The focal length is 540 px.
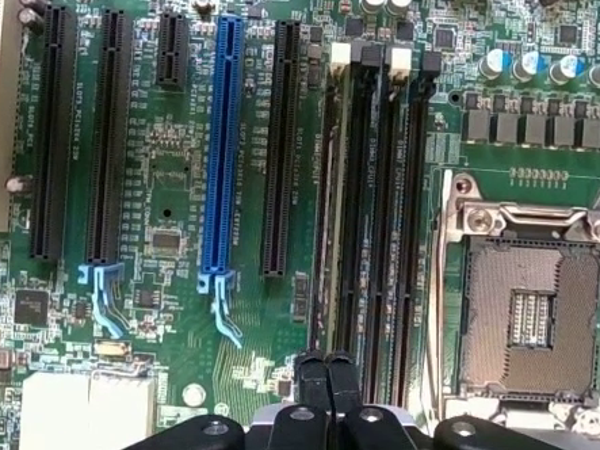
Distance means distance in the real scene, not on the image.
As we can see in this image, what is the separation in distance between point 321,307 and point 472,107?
0.092 m

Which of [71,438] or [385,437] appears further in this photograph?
[71,438]

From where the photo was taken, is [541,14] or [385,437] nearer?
[385,437]

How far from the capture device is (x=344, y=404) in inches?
5.00

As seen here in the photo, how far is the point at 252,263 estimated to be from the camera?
0.638ft

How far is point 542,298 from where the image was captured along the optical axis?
0.649 ft

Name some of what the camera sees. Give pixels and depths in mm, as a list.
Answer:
- green motherboard [175,151]: 194 mm
- open processor socket [534,313]: 197 mm
- ram [332,203]: 193 mm

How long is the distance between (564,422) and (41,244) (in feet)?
0.650

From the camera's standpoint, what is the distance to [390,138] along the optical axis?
19.3 cm

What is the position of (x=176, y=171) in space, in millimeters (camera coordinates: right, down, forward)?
(-45, -20, 193)

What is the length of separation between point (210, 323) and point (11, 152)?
3.73 inches

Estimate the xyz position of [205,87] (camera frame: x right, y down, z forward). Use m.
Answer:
(-0.035, -0.050, 0.194)

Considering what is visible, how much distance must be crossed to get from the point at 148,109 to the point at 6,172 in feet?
0.180

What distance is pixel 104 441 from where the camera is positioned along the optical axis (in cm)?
18.4

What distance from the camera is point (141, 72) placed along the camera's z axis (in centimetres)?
19.3

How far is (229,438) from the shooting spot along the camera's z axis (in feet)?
0.328

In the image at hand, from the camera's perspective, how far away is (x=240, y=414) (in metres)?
0.194
